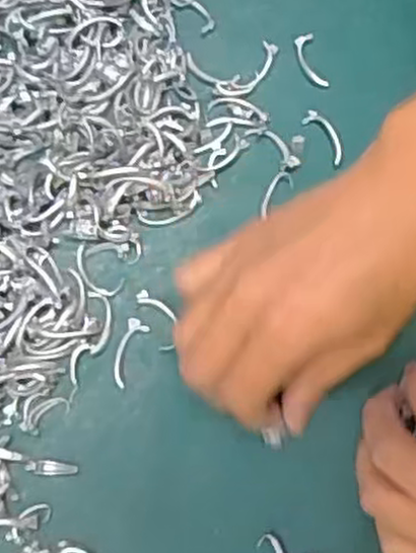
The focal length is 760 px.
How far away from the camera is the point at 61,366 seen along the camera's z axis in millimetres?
340

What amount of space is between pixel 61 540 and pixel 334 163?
0.665 feet

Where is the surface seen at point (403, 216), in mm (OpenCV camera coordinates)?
(69, -21, 264)

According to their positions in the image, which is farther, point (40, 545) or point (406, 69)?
point (406, 69)

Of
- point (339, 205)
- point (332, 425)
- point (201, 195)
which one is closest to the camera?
point (339, 205)

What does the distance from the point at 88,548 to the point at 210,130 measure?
0.19 meters

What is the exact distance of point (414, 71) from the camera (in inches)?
14.29

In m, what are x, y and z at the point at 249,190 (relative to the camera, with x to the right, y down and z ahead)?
(0.020, -0.040, 0.357)

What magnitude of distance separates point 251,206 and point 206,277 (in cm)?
6.7

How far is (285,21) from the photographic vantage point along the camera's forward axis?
38.3 cm

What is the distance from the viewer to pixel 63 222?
360 millimetres

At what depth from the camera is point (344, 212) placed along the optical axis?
27.0 centimetres

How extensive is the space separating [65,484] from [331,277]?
14.7cm

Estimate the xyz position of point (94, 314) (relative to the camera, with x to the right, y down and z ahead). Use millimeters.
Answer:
(-49, 17, 347)

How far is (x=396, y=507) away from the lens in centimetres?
26.9

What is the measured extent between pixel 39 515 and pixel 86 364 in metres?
0.07

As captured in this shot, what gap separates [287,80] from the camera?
1.223 feet

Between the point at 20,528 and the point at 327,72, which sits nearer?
the point at 20,528

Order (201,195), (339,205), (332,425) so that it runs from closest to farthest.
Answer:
(339,205) < (332,425) < (201,195)

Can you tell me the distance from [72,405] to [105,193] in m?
0.10

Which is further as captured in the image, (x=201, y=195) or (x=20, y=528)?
(x=201, y=195)

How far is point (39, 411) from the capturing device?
0.33 m

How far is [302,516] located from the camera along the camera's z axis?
304 millimetres
